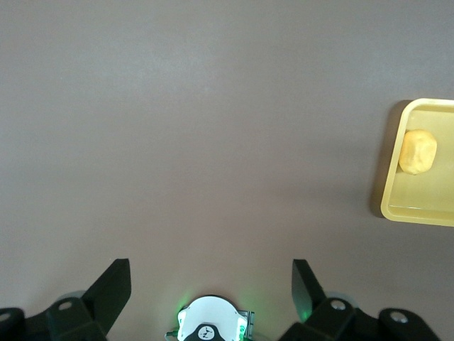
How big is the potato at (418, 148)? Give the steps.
Actual size ≈ 8.9 cm
Edges: (413, 174), (423, 130)
Size in pixels = √((423 − 413)² + (174 − 130)²) = 45 px
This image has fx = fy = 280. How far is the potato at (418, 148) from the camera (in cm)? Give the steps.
Depth = focal length × actual size ÷ size in pixels = 280 × 8.9 ÷ 45 = 55.4 cm
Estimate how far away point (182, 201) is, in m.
0.669
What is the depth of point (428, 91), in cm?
55.0
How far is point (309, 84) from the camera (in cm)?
57.3
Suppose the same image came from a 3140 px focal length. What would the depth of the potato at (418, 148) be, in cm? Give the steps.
Depth = focal length × actual size ÷ size in pixels = 3140 × 8.9 ÷ 45 = 621.0 cm
